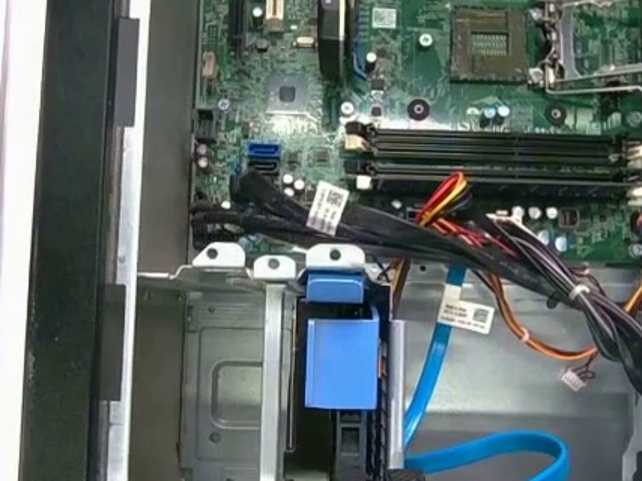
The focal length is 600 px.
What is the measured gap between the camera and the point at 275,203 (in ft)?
0.849

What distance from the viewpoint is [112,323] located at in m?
0.163

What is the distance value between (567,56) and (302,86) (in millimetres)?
143

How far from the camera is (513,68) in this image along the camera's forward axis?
325 millimetres

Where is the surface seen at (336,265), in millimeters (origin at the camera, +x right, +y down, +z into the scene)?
(4, 7, 174)

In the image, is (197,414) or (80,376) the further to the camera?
(197,414)

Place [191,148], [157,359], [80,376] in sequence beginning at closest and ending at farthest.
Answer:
1. [80,376]
2. [157,359]
3. [191,148]

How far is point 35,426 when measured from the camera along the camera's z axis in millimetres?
155

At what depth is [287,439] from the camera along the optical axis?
6.91 inches

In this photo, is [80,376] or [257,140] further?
[257,140]

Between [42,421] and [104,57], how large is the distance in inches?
3.91

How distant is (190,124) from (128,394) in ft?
0.604

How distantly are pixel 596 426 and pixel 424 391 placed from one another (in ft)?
0.409

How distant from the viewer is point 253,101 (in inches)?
12.85

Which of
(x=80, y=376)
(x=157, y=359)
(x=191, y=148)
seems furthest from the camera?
(x=191, y=148)

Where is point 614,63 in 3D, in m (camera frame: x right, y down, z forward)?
(0.160, -0.097, 0.324)

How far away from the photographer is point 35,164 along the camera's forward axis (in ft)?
0.539

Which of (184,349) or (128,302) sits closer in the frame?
(128,302)

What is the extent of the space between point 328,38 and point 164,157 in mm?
89

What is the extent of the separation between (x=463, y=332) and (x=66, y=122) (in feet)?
0.771

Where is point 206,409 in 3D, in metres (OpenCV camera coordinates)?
(-0.062, 0.092, 0.321)

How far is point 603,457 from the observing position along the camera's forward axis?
12.51 inches

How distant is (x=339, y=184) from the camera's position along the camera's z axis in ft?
1.049
